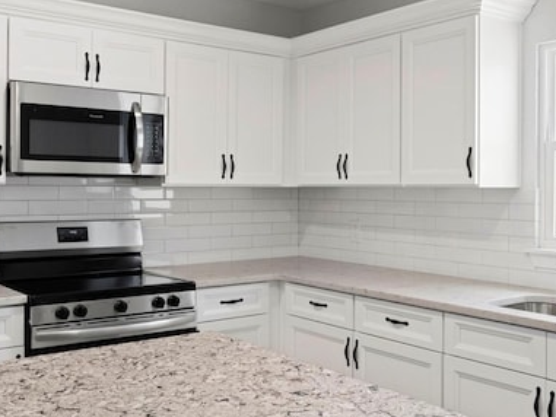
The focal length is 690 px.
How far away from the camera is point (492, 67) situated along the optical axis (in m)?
3.23

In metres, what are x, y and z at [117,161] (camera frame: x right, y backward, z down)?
(-0.83, -3.61, -0.25)

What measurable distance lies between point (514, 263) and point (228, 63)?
197 centimetres

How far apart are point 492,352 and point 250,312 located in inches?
57.8

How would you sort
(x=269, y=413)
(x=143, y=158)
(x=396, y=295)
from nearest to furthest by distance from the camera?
(x=269, y=413), (x=396, y=295), (x=143, y=158)

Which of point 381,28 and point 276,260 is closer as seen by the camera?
point 381,28

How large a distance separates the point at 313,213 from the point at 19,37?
7.25 feet

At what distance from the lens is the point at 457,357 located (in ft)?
9.37

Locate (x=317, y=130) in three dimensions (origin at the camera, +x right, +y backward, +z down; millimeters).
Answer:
(237, -4095, -468)

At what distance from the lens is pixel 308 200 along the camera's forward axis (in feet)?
15.6

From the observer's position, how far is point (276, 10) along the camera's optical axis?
4.70 meters

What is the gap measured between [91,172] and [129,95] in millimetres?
458

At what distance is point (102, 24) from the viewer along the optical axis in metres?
3.57

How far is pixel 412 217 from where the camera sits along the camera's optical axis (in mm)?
3965

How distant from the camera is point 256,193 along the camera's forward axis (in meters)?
4.64

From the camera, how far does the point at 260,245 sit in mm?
4656

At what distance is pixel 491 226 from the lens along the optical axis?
11.6 ft

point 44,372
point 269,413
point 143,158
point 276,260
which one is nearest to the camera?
point 269,413

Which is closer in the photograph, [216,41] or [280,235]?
[216,41]

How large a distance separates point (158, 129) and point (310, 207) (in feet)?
4.59

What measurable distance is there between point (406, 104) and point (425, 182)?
43 cm

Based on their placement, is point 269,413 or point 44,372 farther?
point 44,372

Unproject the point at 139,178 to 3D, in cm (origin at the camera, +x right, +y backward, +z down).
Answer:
(-77, -386, -17)
